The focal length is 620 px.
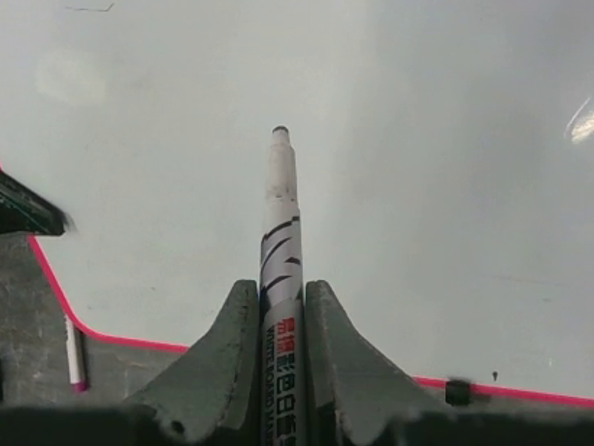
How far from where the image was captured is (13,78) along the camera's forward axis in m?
0.312

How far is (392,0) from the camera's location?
0.231 metres

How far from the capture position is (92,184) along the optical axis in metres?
0.341

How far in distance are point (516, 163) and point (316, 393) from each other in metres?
0.198

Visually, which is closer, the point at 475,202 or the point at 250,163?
the point at 475,202

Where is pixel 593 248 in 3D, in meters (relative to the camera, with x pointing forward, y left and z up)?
(0.266, -0.126, -0.011)

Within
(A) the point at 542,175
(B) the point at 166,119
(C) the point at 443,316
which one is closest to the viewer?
(A) the point at 542,175

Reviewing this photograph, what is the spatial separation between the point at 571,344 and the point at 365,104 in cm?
15.6

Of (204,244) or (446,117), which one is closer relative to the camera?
(446,117)

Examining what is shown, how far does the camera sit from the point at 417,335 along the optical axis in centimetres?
34.2

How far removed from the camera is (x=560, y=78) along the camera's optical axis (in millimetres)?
225

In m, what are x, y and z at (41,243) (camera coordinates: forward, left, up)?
(0.380, 0.157, -0.012)

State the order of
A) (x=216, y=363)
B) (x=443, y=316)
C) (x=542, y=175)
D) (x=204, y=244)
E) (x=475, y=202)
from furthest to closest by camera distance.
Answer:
(x=204, y=244) → (x=443, y=316) → (x=475, y=202) → (x=542, y=175) → (x=216, y=363)

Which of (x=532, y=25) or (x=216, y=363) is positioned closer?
(x=216, y=363)

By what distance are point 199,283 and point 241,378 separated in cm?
28.4

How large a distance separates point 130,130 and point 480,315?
0.200m

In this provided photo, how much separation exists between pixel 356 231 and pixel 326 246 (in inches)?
0.82

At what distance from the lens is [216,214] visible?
13.03 inches

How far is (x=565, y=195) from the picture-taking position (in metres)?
0.255

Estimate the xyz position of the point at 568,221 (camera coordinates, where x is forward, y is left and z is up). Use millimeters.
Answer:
(262, -114, 1)

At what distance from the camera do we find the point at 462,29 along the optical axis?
0.228 meters

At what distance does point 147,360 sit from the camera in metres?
0.450

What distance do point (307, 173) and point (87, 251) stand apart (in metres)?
0.157
